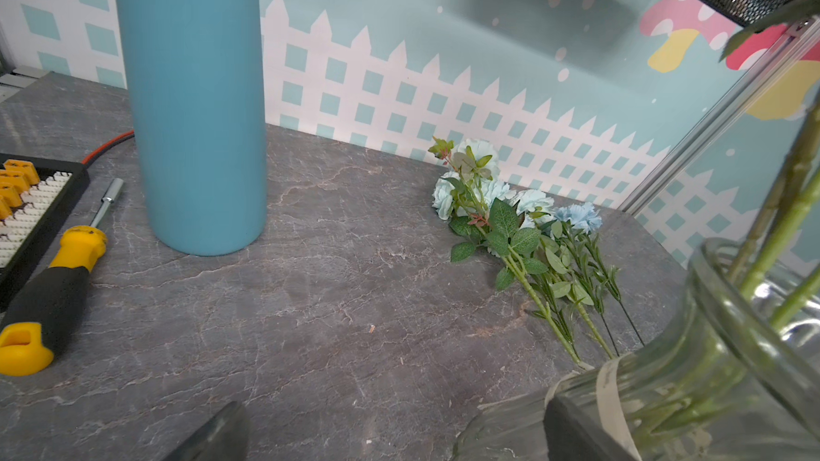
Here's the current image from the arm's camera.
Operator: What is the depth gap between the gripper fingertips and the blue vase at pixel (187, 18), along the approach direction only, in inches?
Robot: 5.7 inches.
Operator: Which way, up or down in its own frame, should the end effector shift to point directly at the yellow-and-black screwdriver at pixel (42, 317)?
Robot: Down.
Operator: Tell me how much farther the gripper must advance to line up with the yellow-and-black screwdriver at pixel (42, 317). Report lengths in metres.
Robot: 0.087 metres.
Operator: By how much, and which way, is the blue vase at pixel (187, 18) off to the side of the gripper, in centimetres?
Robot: 11.6 centimetres left.
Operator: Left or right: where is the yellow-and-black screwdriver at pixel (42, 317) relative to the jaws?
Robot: Left.
